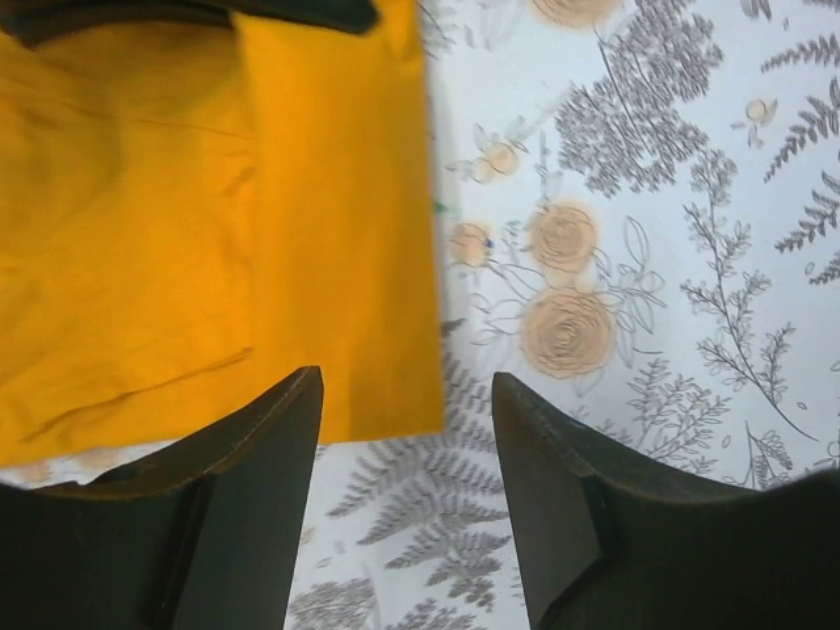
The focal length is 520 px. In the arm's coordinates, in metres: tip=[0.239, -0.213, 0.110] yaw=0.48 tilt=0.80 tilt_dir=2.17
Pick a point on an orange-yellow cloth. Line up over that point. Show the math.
Orange-yellow cloth: pixel (217, 202)
Going straight down, the gripper lands at: (424, 353)
Gap right in the picture ≈ -0.094 m
Gap up in the picture ≈ 0.062 m
Picture right, in the arm's axes = (cos(yaw), sin(yaw)) = (cos(0.48), sin(0.48)) = (0.887, 0.462)
Picture up, in the arm's axes = (-sin(yaw), cos(yaw)) = (-0.462, 0.887)
Move = gap right × picture right + gap up × picture up = -0.094 × (0.887, 0.462) + 0.062 × (-0.462, 0.887) = (-0.112, 0.012) m
Target = tip + move = (0.239, -0.213) + (-0.112, 0.012) = (0.127, -0.201) m
Distance to move = √((-0.112)² + 0.012²) = 0.113 m
Lined up before the move (within 0.02 m)? 0.113 ≥ 0.02, so no
